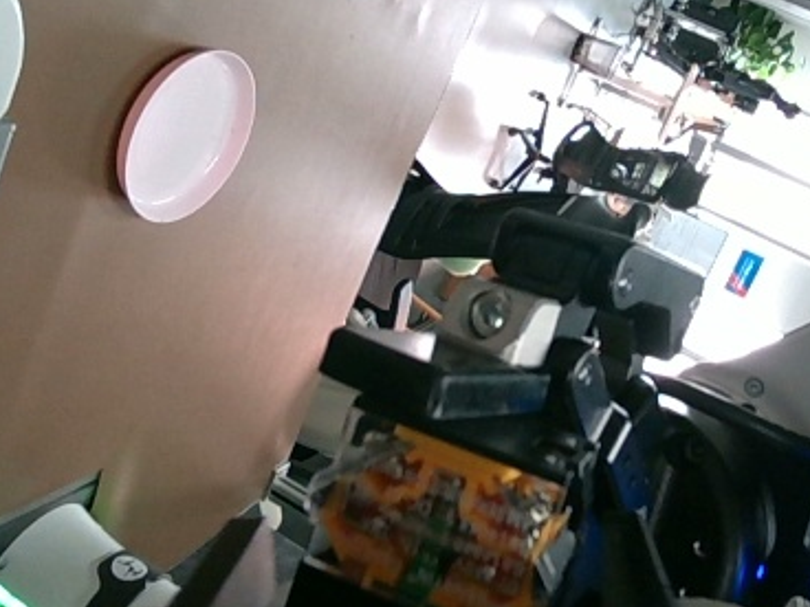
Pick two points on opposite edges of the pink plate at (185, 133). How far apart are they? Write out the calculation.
Physical size ~ 18.3 cm
Opposite edges: (138, 211), (233, 53)
Apparent size = sqrt((233 - 138)**2 + (211 - 53)**2) = 184 px
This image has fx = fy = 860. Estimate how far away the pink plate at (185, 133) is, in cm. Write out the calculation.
Distance from the camera = focal length * physical size / apparent size = 860 * 18.3 / 184 = 85.5 cm
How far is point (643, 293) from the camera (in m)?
0.198
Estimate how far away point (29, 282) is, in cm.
75.3
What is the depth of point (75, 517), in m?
0.941
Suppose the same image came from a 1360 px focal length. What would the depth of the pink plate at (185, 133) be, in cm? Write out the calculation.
Distance from the camera = focal length * physical size / apparent size = 1360 * 18.3 / 184 = 135.3 cm
